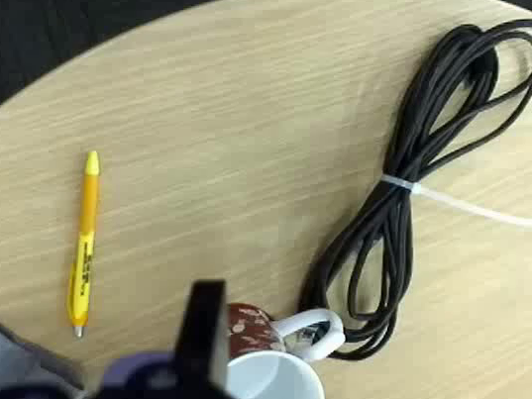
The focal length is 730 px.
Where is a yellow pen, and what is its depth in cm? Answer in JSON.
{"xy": [82, 271], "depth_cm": 52.6}
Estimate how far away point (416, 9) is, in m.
0.56
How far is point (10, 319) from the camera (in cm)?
52.4
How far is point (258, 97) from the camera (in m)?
0.54
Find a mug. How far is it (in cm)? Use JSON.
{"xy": [271, 378], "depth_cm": 55.2}
